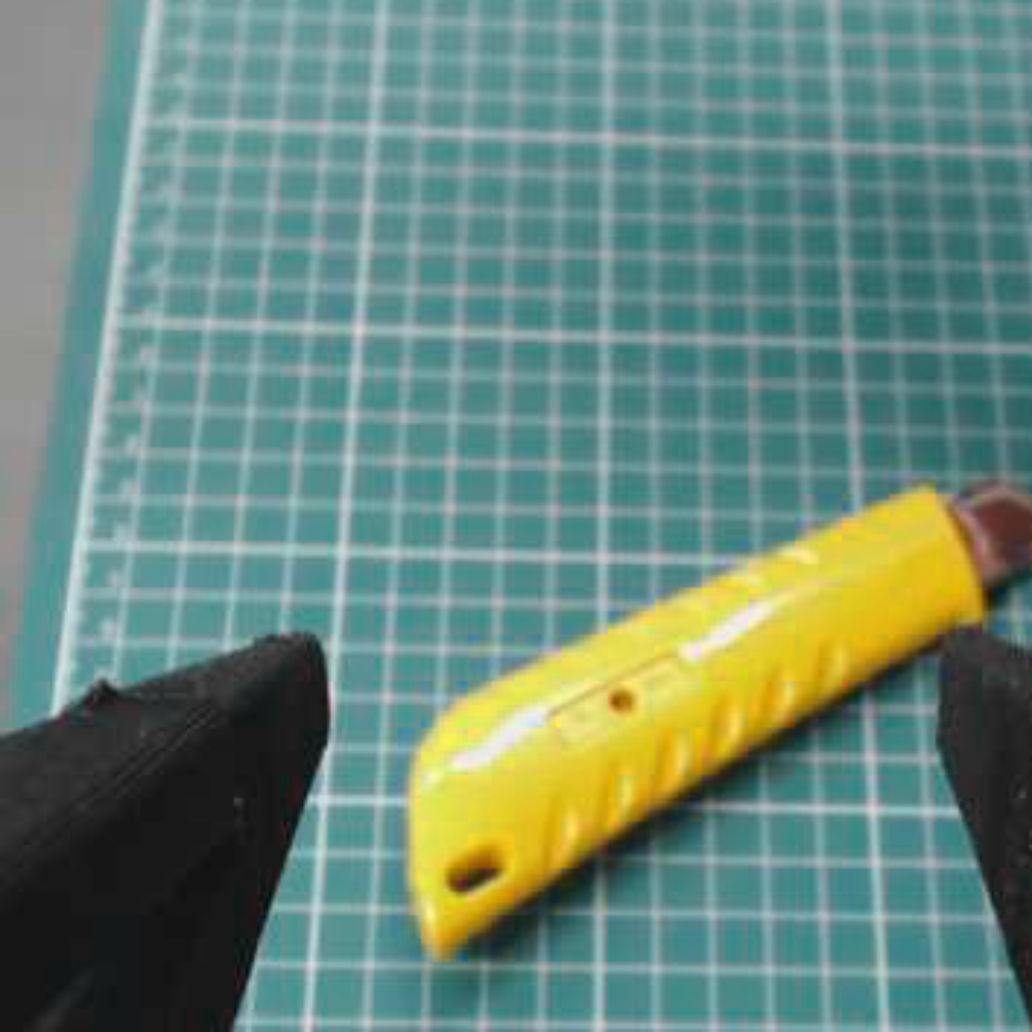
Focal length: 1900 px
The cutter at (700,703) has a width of 1.2 in.
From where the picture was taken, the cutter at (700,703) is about 12.7 in away.
